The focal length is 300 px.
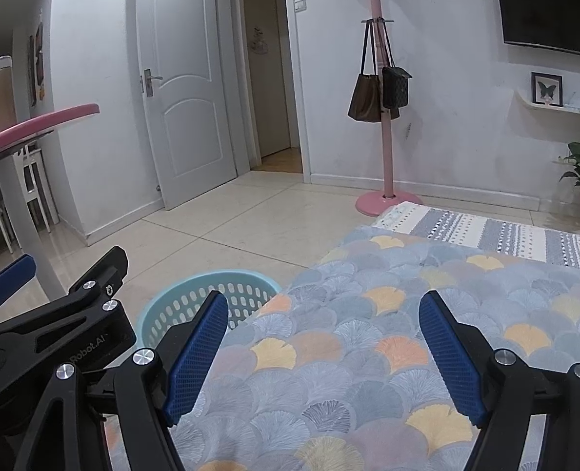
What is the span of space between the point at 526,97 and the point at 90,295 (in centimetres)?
173.3

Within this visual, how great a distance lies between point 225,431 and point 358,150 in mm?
1790

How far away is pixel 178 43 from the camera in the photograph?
1.769 m

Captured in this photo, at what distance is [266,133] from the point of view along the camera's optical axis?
10.096ft

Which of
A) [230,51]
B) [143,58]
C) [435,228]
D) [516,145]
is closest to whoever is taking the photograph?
[435,228]

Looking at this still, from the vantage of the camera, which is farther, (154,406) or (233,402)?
(233,402)

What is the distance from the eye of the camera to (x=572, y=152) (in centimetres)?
89.5

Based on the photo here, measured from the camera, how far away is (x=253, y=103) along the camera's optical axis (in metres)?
2.656

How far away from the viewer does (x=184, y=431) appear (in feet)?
0.708

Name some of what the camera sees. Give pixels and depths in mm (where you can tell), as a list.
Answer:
- basket [200, 299]
- patterned cloth [375, 367]: 258 mm
- striped rug [546, 241]: 377 mm

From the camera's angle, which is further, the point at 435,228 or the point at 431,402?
the point at 435,228

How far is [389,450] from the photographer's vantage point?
0.593ft

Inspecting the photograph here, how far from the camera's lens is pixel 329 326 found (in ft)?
1.051

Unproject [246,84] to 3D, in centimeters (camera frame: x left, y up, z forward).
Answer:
(42.9, 136.5, 249.3)

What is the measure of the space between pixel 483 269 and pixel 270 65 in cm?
325.1

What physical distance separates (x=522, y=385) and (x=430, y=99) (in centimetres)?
169.4

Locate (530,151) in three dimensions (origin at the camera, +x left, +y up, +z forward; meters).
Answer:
(-1.239, 0.433, 1.156)

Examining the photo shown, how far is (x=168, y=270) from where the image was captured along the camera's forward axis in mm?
1281
